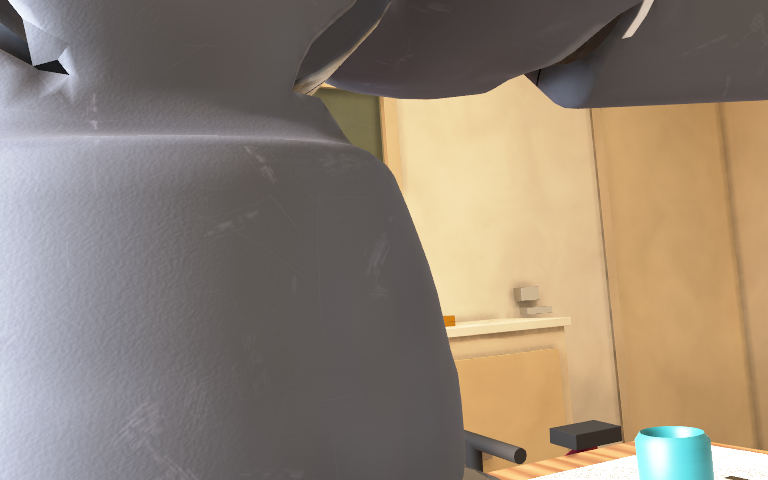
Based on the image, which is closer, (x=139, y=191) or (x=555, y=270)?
(x=139, y=191)

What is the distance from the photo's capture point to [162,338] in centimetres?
8.8

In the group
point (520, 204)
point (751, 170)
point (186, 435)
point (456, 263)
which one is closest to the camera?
point (186, 435)

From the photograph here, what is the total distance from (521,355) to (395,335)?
2546mm

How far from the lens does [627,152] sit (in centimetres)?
370.9

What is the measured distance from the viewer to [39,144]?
0.090 meters

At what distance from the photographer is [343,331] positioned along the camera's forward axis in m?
0.099

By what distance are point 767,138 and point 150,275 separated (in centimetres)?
434.2

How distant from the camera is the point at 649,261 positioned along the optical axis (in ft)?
12.122

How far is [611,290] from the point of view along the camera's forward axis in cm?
343.9

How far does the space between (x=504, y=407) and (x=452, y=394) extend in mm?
2491

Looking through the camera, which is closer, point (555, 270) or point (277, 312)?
point (277, 312)

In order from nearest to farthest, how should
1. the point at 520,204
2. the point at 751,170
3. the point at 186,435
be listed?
1. the point at 186,435
2. the point at 520,204
3. the point at 751,170

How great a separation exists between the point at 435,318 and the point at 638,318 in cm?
374.4

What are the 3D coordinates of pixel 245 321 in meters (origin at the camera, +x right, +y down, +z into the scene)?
(-0.018, 0.011, 0.092)

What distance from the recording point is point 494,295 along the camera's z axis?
10.268 ft

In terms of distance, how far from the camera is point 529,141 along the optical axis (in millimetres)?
3322

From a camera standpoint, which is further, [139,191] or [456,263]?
[456,263]

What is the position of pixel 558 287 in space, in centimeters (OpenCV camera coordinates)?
(81.3, 22.1, 330.5)

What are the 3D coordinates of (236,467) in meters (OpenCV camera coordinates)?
(-0.018, 0.028, 0.088)

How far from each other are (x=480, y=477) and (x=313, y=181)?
0.271 feet

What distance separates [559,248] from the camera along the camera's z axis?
3335mm
